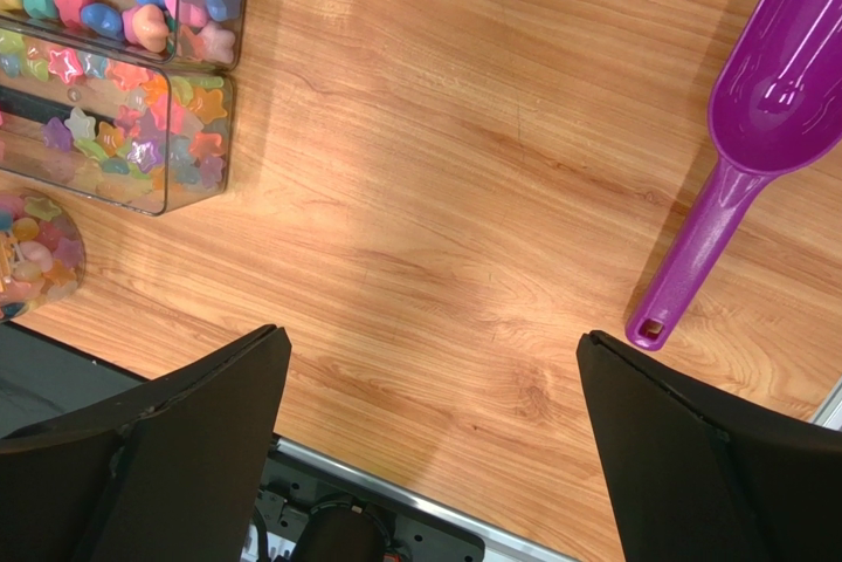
Weighing the scoop handle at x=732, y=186 against the purple scoop, the one closer to the hand is the scoop handle.
